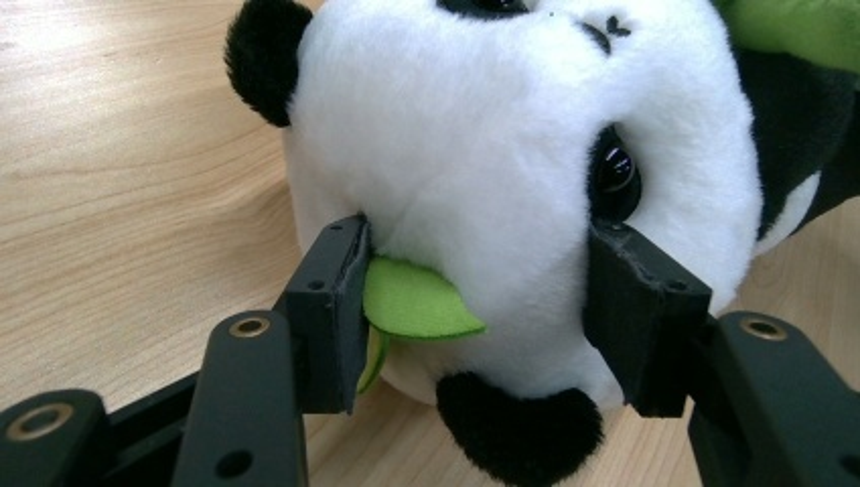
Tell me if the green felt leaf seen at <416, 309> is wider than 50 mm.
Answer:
no
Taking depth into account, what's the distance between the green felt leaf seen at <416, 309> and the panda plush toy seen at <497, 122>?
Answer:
Roughly 40 mm in a straight line.
